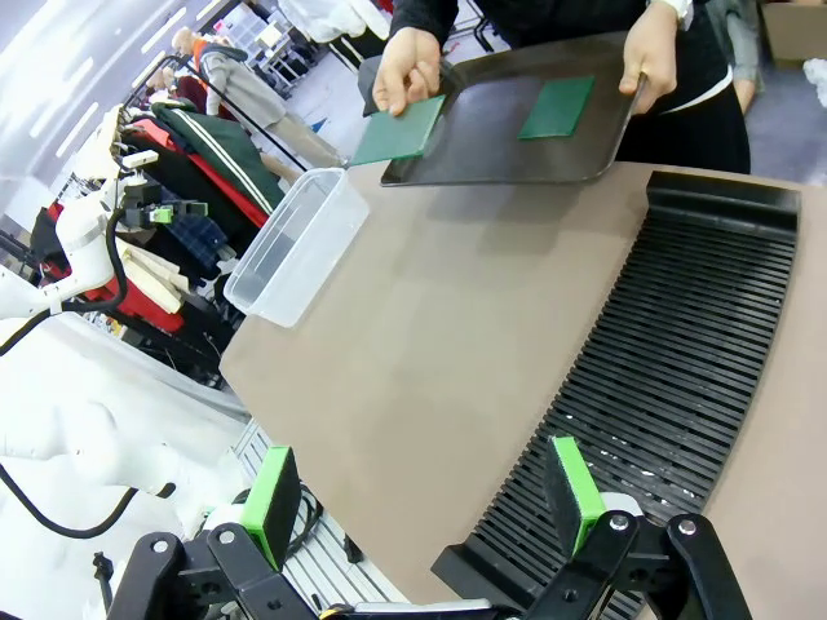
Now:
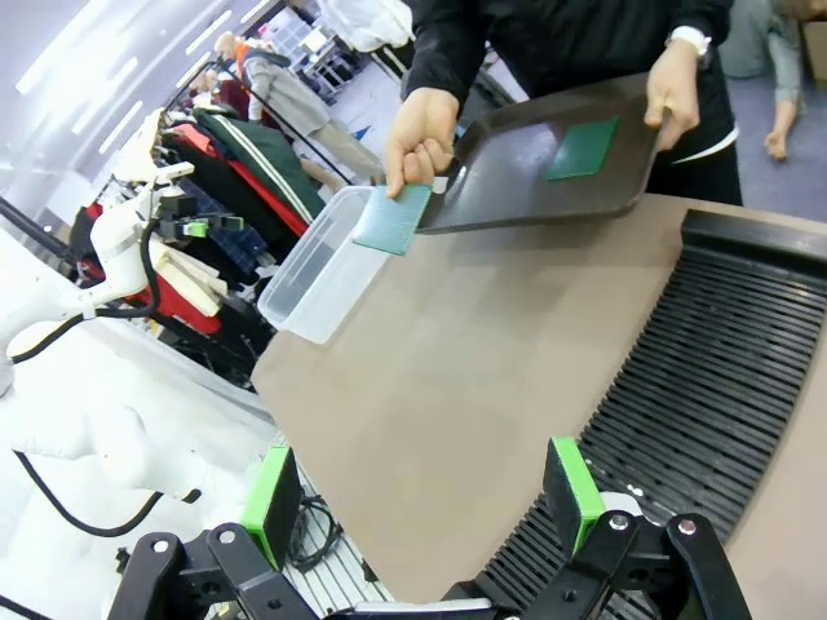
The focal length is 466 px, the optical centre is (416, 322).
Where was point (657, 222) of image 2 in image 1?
[624, 184]
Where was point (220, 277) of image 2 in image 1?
[181, 272]
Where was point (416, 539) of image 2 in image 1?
[400, 512]
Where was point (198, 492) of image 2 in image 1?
[172, 486]
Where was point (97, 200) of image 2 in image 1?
[57, 200]
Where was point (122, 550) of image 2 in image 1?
[98, 555]
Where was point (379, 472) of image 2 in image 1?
[356, 448]
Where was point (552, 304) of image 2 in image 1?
[521, 271]
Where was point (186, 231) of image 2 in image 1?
[152, 218]
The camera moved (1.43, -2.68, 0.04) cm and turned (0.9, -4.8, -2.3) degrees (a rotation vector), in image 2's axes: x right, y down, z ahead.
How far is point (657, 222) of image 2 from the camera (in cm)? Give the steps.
In image 1: (624, 184)
Lens distortion: too large to triangulate
Depth ≈ 51.9 cm
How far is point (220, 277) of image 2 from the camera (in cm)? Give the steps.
In image 1: (181, 272)
Lens distortion: too large to triangulate
Depth ≈ 197.6 cm
